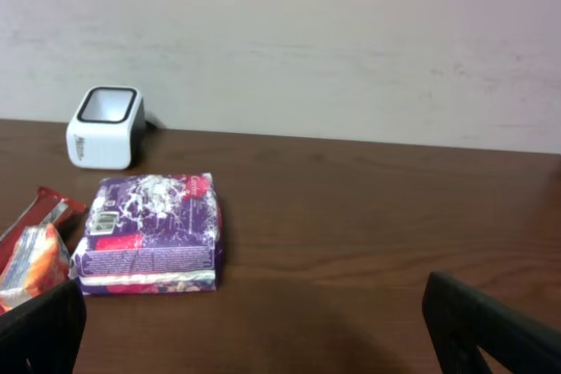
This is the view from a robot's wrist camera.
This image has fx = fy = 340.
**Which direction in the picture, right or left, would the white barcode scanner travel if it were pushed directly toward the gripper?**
Right.

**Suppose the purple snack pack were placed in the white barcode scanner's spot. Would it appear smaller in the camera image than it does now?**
Yes.

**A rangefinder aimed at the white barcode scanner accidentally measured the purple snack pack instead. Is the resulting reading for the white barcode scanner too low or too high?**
Too low.

